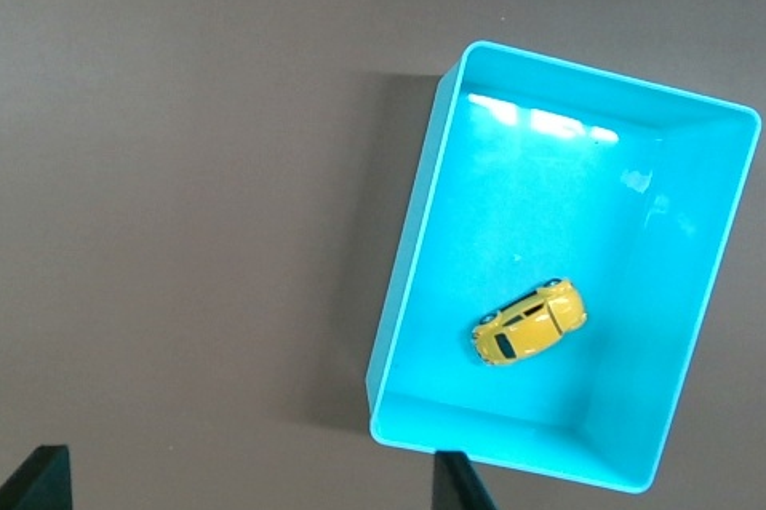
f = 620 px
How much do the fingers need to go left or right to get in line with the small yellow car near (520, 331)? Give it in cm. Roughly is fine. Roughly 21 centimeters right for the small yellow car near (520, 331).
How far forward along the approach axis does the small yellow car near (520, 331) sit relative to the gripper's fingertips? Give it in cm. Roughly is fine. I'd say 39 centimeters.
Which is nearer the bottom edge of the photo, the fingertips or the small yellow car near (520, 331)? The fingertips are closer to the bottom edge than the small yellow car near (520, 331).
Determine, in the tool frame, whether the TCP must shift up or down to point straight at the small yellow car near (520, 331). To aim directly at the small yellow car near (520, 331), the end effector must shift, in its own frame, down.
